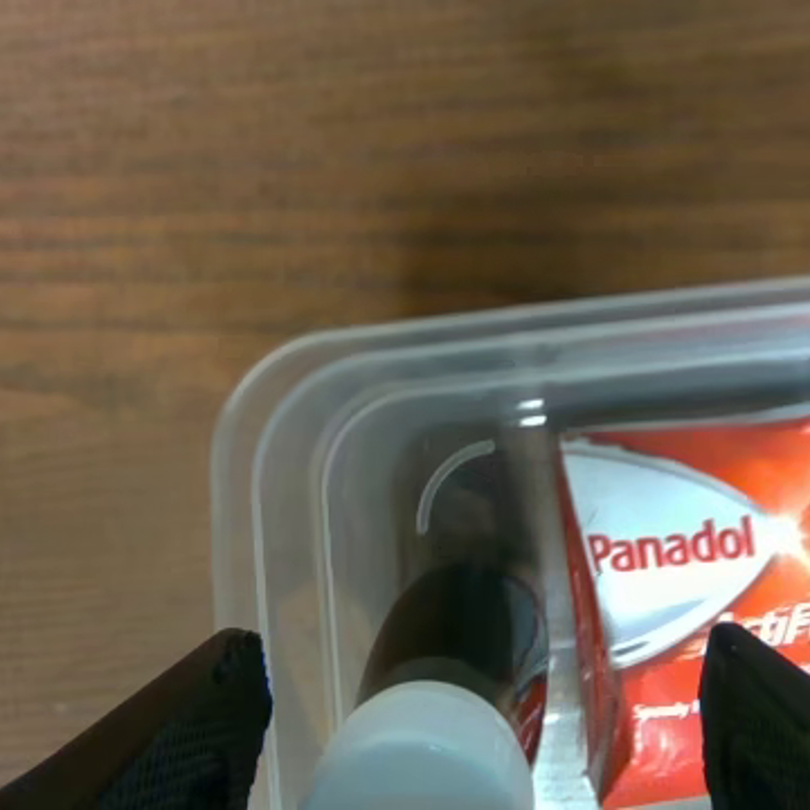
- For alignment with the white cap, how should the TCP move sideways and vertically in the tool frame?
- Left by 0.4 centimeters and down by 0.2 centimeters.
